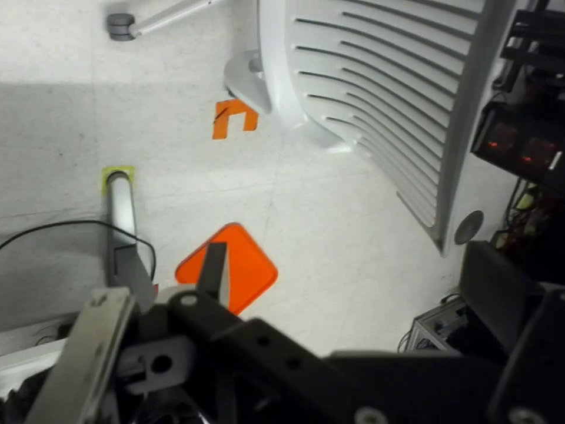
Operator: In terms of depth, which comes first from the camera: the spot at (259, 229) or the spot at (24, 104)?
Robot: The spot at (24, 104)
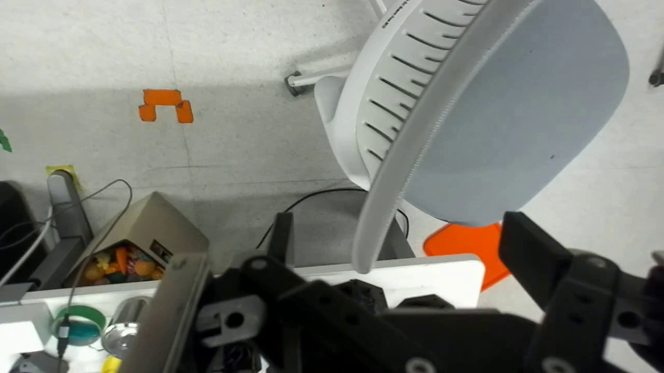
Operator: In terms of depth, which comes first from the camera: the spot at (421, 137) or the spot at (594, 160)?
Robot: The spot at (421, 137)
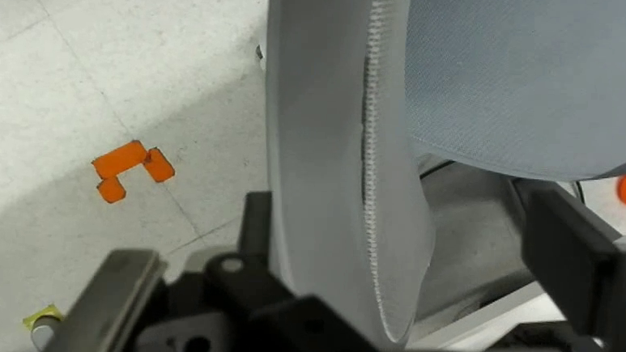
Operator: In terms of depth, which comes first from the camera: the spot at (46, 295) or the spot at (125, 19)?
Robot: The spot at (125, 19)
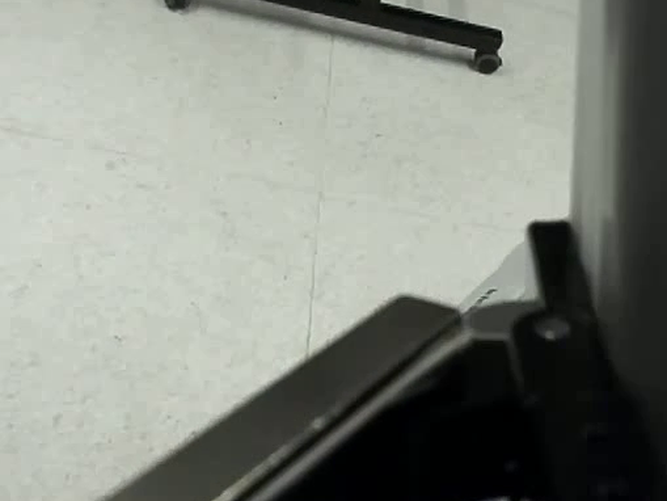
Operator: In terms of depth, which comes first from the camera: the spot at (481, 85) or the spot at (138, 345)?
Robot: The spot at (138, 345)
